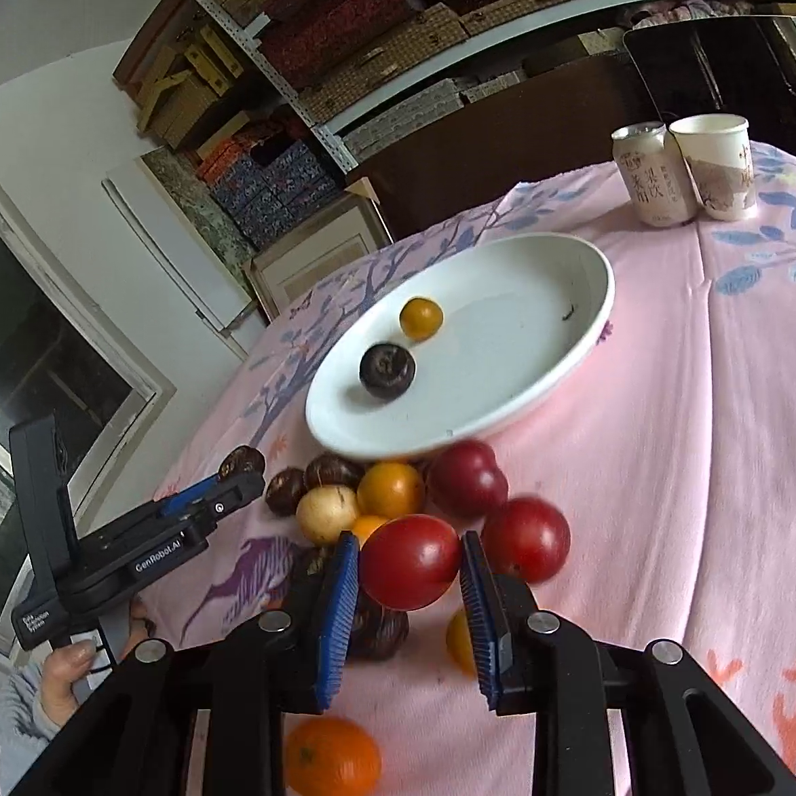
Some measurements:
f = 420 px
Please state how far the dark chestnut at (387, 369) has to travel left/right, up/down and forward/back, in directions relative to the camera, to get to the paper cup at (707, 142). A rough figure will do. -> right: 24 cm / up: 17 cm / back: 12 cm
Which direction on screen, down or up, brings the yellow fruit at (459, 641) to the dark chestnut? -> up
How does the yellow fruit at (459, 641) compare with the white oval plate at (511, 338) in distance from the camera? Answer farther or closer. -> closer
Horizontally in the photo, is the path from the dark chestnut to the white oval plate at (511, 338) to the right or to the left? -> right
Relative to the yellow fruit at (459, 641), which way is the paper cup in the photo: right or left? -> right
